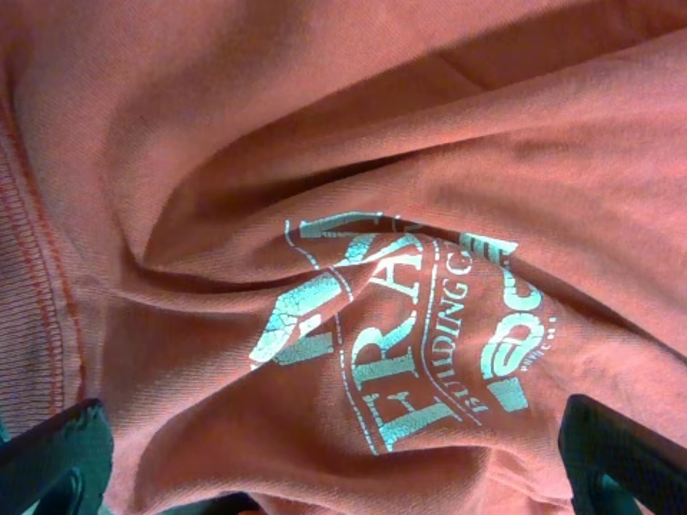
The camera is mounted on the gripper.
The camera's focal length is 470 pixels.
**Question:** Looking at this photo, what's the depth of the point at (108,239)? Answer in a sentence.
**Answer:** I'd estimate 12.4 centimeters.

**Question:** how far away is the point at (550,374) from the point at (256,120)
Tell me briefly.
**Answer:** About 13.4 centimeters.

**Question:** Is it the point at (282,26) or the point at (450,334) that's closer to the camera? Answer in a sentence.
**Answer:** The point at (282,26) is closer to the camera.

